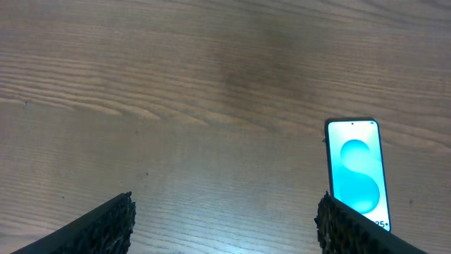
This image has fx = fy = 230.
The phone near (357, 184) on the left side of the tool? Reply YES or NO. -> NO
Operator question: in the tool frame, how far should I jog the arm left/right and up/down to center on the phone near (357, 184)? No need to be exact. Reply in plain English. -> To line the gripper up with the phone near (357, 184) in its own frame, it should move 7 in to the right and 5 in down.
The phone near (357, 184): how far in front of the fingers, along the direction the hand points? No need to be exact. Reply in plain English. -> The forward offset of the phone near (357, 184) from the gripper's fingertips along the tool axis is 7 in.
